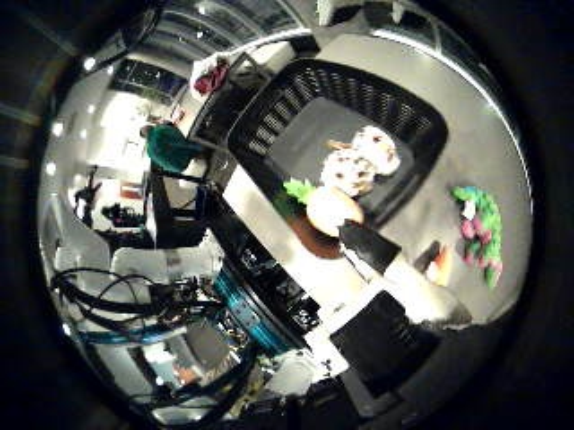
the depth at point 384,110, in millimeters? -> 186 millimeters
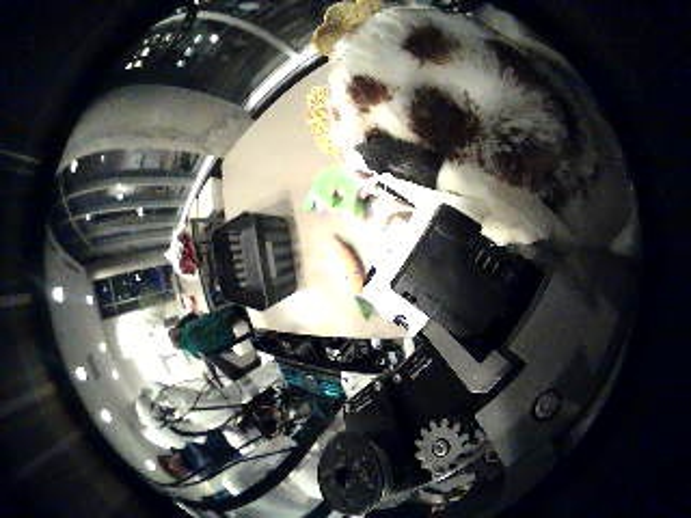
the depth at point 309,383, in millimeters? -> 496 millimeters
